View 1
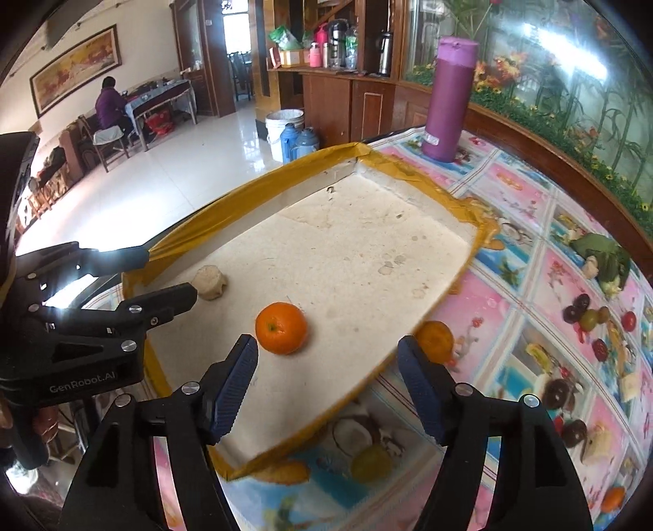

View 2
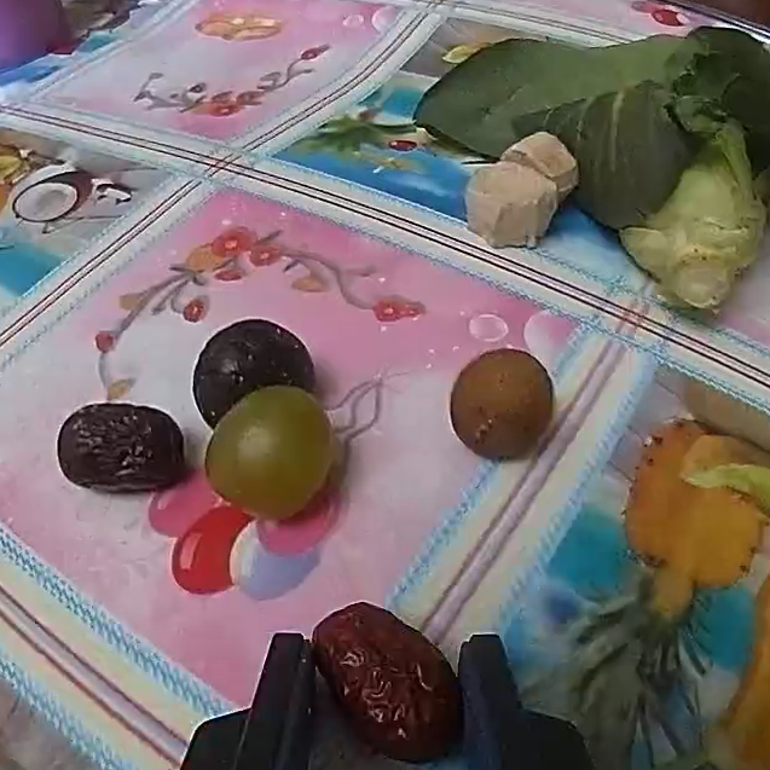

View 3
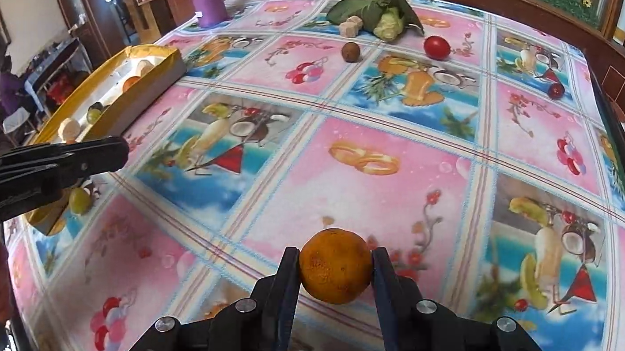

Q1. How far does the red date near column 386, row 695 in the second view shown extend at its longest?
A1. ~3.0 centimeters.

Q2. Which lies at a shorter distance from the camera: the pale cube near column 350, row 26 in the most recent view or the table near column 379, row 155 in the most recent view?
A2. The table.

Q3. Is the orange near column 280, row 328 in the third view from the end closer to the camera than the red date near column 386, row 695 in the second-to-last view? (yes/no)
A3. No.

